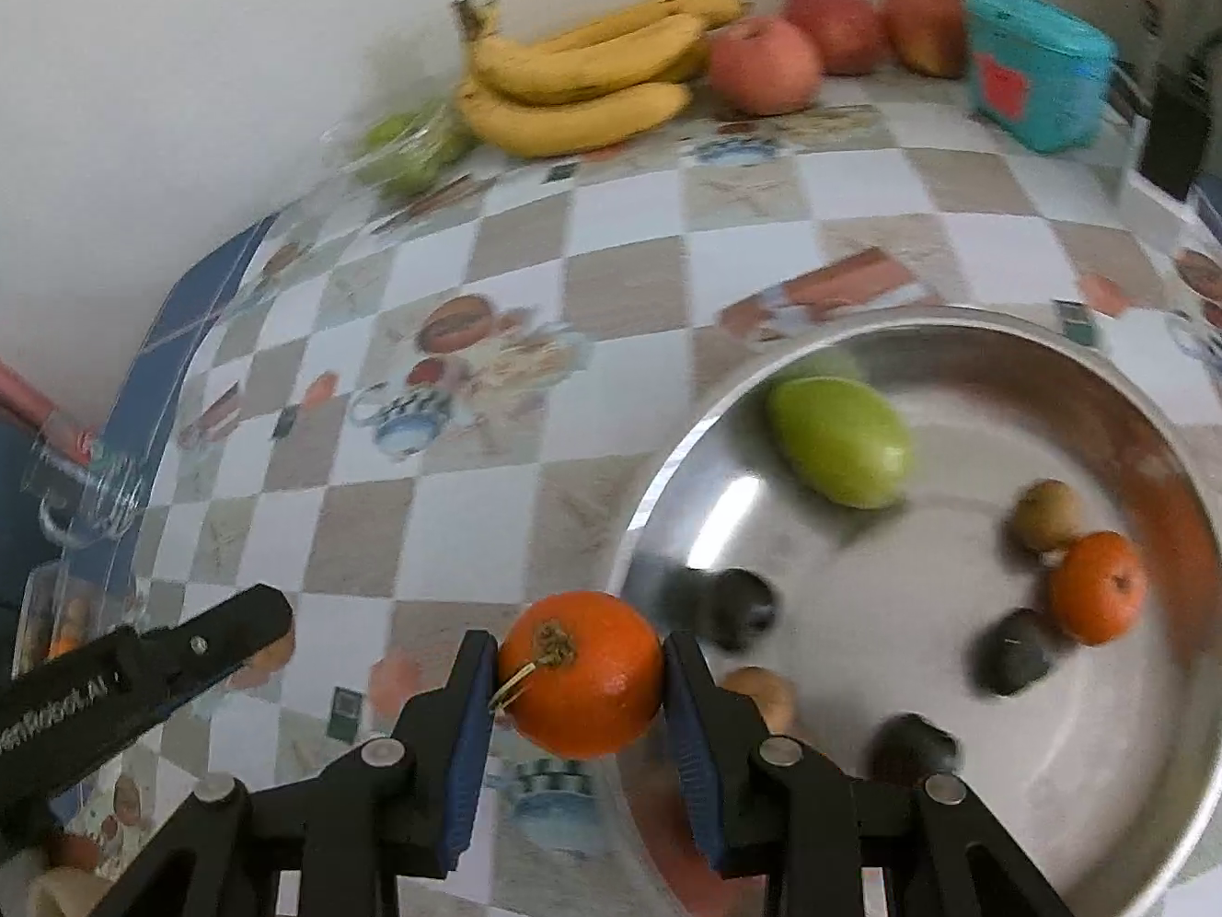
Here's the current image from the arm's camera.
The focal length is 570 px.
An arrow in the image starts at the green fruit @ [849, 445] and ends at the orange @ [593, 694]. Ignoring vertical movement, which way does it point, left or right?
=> Left.
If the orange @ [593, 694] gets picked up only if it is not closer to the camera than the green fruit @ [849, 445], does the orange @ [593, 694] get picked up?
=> No.
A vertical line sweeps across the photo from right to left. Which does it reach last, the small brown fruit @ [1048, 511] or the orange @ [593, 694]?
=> The orange.
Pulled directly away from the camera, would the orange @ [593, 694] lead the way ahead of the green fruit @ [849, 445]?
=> No.
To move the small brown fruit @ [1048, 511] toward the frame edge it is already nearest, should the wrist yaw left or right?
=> Left.
